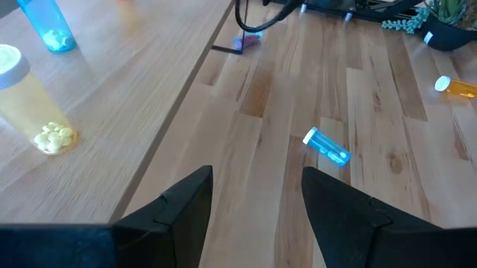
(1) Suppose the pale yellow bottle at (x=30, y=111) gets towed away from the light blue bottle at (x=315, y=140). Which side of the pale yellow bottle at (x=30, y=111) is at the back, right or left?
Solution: right
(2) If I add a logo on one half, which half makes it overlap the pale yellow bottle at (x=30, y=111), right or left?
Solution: left
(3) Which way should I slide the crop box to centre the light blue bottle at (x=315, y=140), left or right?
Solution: right
